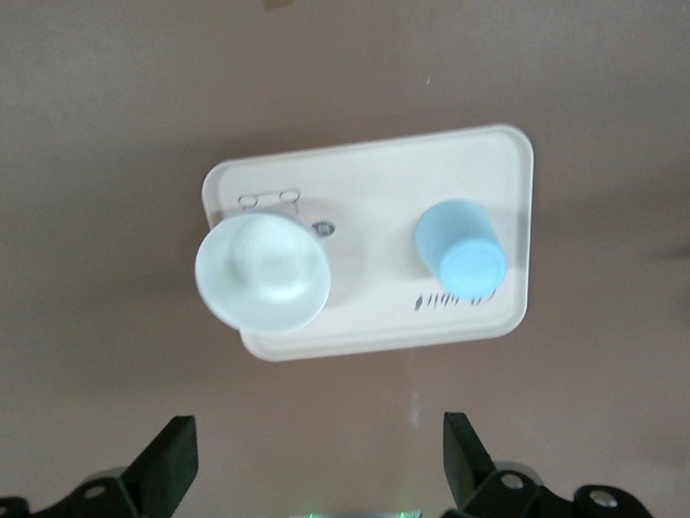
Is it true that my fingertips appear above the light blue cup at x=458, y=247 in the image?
No.
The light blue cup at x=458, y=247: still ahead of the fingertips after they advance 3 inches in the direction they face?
Yes.
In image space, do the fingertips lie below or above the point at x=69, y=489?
Above.
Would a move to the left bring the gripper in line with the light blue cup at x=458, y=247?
No.
